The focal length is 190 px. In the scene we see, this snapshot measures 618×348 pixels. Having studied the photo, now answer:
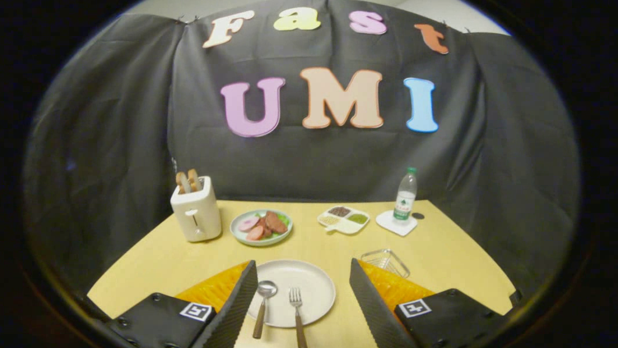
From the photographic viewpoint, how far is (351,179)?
0.864 metres

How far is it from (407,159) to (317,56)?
27.36 inches

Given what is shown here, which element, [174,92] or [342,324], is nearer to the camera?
[342,324]

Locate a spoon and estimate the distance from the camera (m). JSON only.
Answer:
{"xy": [264, 305], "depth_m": 0.272}

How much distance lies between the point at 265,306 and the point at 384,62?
1.094 meters

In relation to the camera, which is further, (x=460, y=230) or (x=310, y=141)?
(x=310, y=141)

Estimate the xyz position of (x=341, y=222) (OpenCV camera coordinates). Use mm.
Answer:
(114, 190, 629)

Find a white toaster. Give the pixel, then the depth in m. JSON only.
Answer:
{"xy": [197, 212], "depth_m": 0.465}

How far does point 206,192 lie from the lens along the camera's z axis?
0.511 meters

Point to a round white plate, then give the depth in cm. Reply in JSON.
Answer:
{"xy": [311, 283], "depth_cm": 35.5}

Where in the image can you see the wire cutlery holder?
(385, 261)

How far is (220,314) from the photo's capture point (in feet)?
0.190

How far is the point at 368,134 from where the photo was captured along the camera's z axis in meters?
0.806

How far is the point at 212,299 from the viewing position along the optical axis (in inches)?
2.79

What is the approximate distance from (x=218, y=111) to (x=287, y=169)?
0.465 metres

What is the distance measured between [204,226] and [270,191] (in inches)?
17.01

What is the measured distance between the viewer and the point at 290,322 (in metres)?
0.244

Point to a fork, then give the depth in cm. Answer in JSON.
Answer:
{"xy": [297, 315], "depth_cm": 25.4}

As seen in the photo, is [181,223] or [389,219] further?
[389,219]

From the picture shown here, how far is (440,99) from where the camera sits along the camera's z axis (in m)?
0.736

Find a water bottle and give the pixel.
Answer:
[405,196]

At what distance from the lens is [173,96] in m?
0.749

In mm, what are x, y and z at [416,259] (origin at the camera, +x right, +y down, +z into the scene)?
(301, 264, 413)
